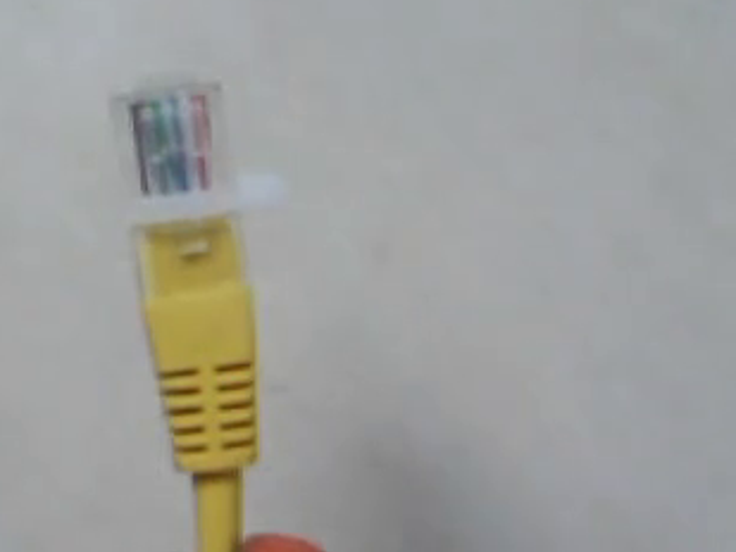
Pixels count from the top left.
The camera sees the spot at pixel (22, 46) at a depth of 172 millimetres.
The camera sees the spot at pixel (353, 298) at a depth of 174 millimetres.
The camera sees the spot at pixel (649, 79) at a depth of 179 millimetres.
